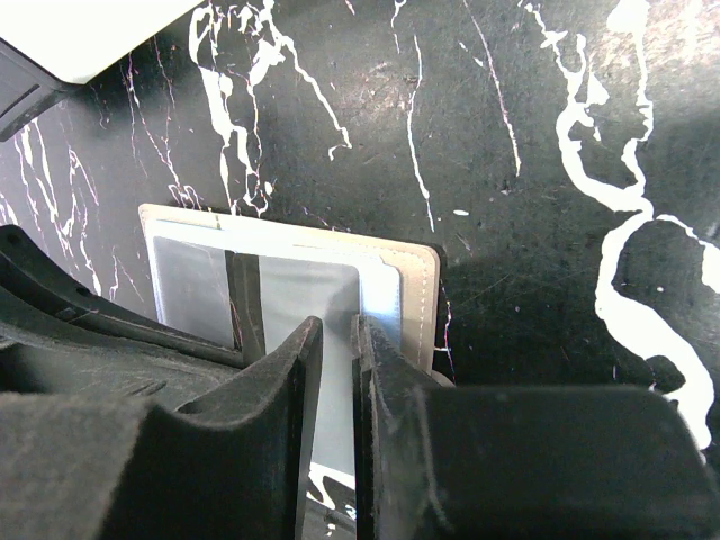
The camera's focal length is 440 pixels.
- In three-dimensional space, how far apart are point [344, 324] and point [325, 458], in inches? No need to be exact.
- 3in
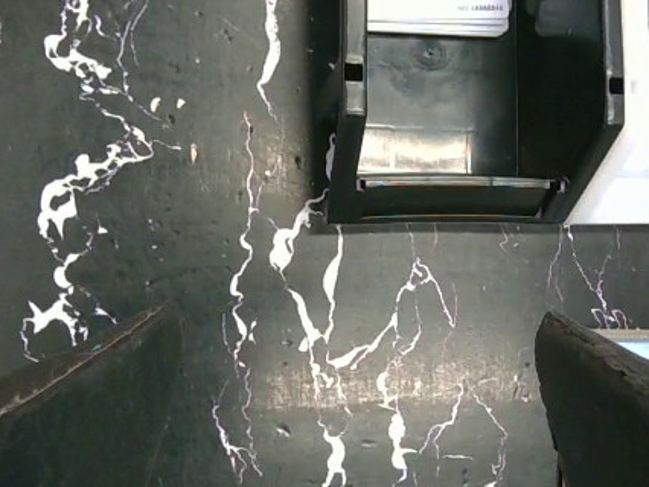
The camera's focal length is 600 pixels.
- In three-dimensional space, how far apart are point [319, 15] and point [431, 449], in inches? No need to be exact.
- 9in
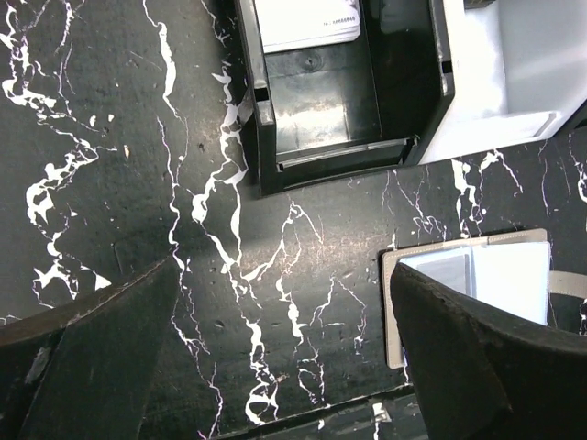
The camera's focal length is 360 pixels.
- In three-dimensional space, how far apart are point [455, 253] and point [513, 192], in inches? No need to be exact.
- 3in
